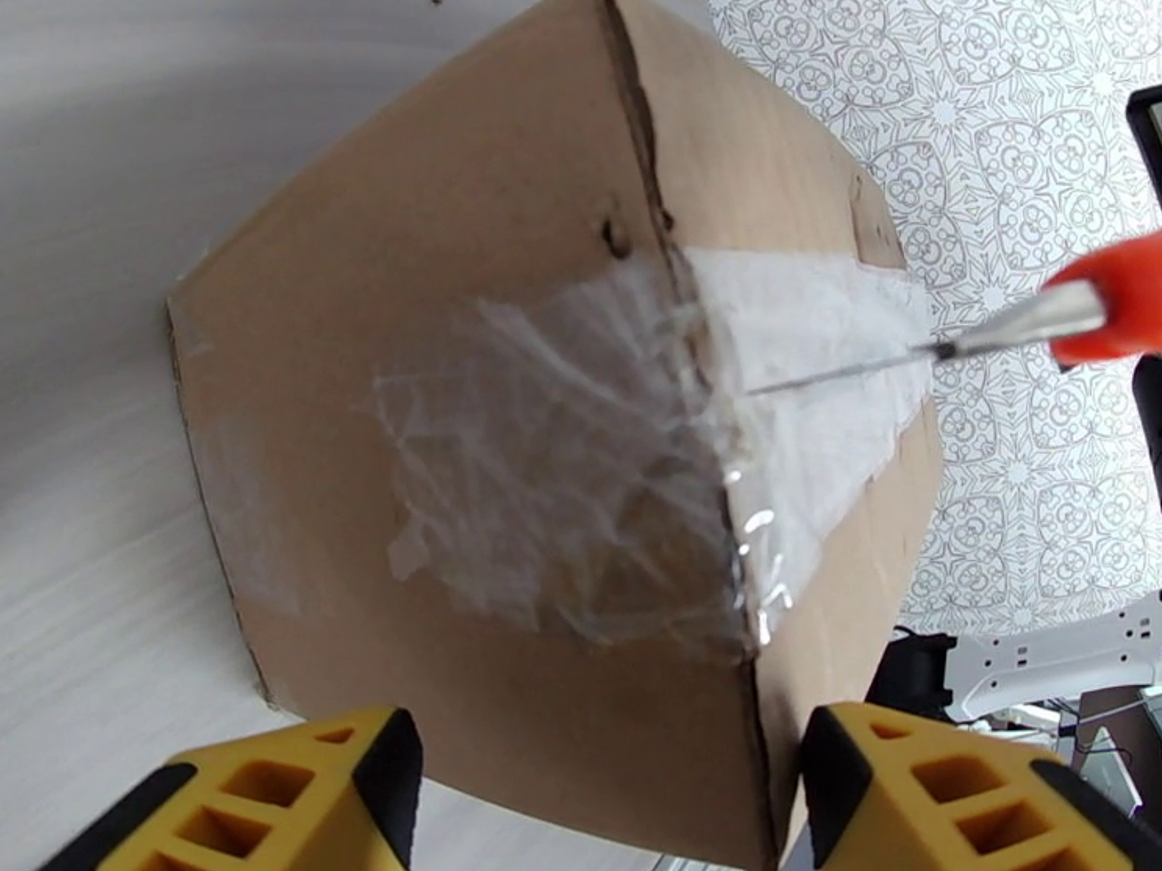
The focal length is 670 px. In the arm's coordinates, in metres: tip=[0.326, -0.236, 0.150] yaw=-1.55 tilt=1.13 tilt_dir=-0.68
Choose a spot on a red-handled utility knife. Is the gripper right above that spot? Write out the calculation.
Red-handled utility knife: at (1139, 290)
Going straight down, the gripper lands at: (613, 747)
Error right in the image ≈ -0.019 m, ignoring height (the point only appears right of the landing spot because of the viewpoint)
Error up in the image ≈ 0.046 m
Image right, in the arm's axes = (cos(yaw), sin(yaw)) = (cos(-1.55), sin(-1.55)) = (0.021, -1.000)
Image up, in the arm's axes = (-sin(yaw), cos(yaw)) = (1.000, 0.021)
Move = error right * image right + error up * image up = -0.019 * (0.021, -1.000) + 0.046 * (1.000, 0.021) = (0.046, 0.020) m
Goal = tip + move = (0.326, -0.236) + (0.046, 0.020) = (0.372, -0.216) m
Length of the move = sqrt(0.046^2 + 0.020^2) = 0.050 m
Lined up (within 0.02 m)? 0.050 >= 0.02, so no
